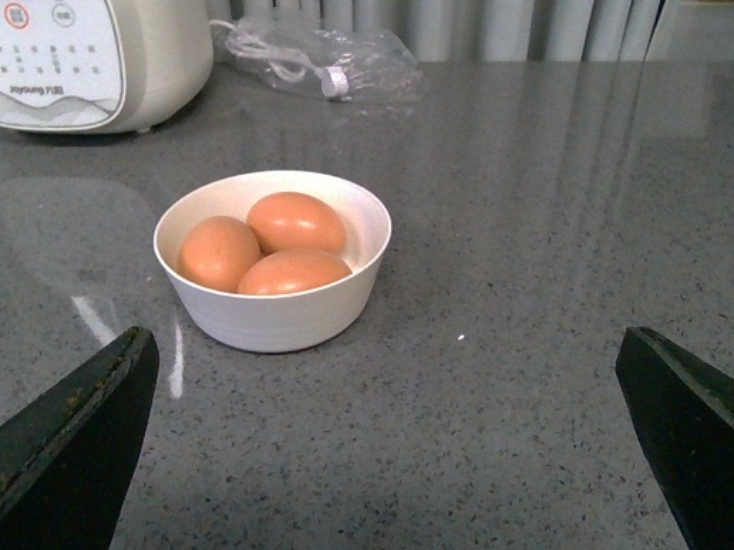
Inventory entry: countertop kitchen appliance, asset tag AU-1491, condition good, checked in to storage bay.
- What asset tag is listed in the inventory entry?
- The asset tag listed is AU-1491.
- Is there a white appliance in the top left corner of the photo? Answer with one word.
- Yes
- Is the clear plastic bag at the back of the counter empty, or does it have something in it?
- It has a white cord with a plug in it.
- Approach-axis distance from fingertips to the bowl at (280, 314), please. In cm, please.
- about 11.3 centimetres
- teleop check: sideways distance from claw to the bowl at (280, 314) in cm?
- 3.0 centimetres to the left
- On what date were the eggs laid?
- Can't tell from the photo.
